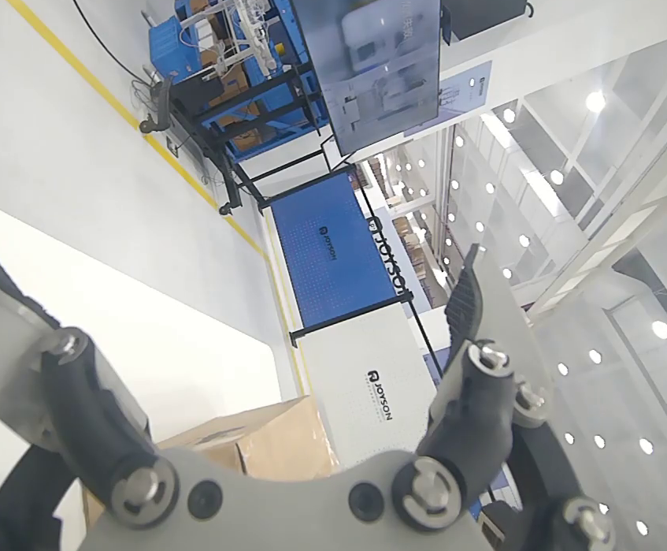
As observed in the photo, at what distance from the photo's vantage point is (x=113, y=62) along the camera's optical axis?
1.874 meters

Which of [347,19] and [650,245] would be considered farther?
[650,245]

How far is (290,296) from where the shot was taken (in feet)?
11.931

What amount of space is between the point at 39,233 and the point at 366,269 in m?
3.273

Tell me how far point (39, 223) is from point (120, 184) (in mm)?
585

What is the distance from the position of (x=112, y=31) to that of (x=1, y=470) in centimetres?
259.8

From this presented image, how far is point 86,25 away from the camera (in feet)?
5.541

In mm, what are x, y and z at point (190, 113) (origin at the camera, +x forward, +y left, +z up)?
(2333, 948, 1081)

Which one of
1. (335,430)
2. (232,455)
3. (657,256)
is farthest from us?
(657,256)

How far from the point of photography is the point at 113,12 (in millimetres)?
2058

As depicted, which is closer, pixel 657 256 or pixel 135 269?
pixel 135 269

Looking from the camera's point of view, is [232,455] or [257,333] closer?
[232,455]

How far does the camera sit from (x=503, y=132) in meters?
5.618

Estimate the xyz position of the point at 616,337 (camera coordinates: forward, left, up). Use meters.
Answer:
(5.646, -3.934, -0.856)

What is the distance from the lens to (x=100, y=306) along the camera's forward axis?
421mm

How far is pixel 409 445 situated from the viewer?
3.027 metres

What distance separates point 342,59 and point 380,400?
2.506m

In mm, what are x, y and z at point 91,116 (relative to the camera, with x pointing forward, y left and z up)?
(1538, 1110, 727)

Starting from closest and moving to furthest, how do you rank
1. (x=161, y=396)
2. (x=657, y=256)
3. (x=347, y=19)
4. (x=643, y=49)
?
1. (x=161, y=396)
2. (x=347, y=19)
3. (x=643, y=49)
4. (x=657, y=256)

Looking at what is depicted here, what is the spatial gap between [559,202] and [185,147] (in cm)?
506.4

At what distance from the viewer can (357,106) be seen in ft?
8.286

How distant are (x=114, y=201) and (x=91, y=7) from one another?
1303 mm

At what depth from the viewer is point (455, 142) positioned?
6081 mm
